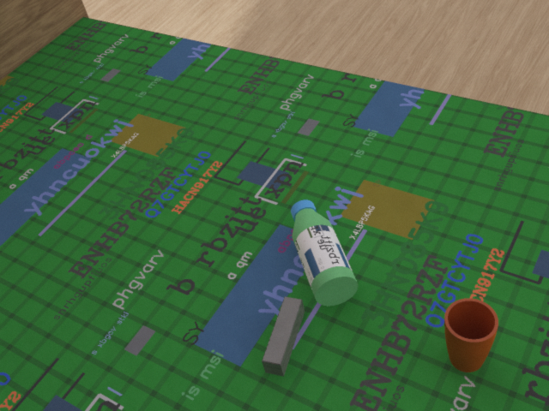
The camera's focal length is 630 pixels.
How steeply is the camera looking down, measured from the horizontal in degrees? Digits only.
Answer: 46
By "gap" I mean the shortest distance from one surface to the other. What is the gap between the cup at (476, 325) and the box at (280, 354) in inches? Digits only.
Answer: 6.1
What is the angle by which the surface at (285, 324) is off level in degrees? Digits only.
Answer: 0
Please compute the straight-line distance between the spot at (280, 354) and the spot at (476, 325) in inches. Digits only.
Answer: 7.8
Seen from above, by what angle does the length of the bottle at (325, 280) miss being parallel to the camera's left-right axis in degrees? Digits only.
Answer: 75
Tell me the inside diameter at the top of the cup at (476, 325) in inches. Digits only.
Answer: 1.7
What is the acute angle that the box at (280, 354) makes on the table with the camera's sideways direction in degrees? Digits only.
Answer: 73
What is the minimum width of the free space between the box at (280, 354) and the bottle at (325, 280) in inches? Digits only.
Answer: 0.5
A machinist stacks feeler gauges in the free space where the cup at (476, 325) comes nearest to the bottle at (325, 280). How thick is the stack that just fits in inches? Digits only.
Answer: 4.3
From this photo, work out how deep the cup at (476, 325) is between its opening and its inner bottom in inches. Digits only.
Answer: 2.7
